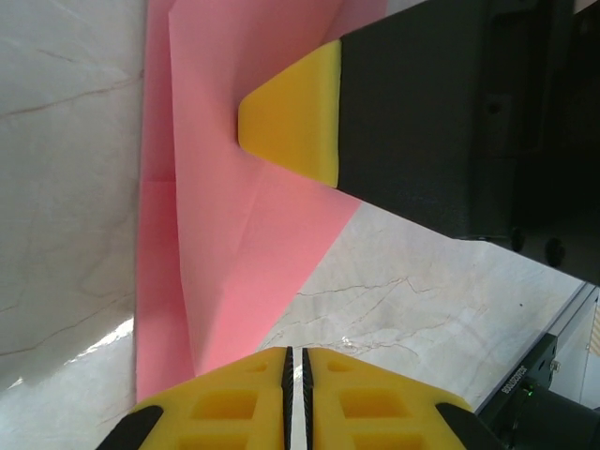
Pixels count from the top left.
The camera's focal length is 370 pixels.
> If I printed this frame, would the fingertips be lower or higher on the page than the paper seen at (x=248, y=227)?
The fingertips are lower in the frame.
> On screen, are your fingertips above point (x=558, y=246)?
No.
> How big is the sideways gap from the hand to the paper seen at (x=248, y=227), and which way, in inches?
For the paper seen at (x=248, y=227): 0.6 in left.
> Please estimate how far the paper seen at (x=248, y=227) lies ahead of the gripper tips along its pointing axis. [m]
I'd say 0.045 m.
